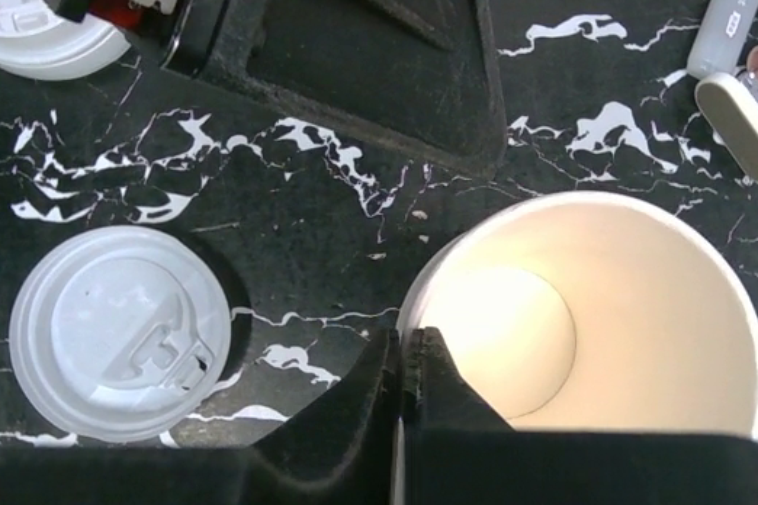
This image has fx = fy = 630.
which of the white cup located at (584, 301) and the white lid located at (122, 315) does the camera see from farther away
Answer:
The white lid.
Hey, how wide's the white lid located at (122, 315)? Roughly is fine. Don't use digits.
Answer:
Four inches.
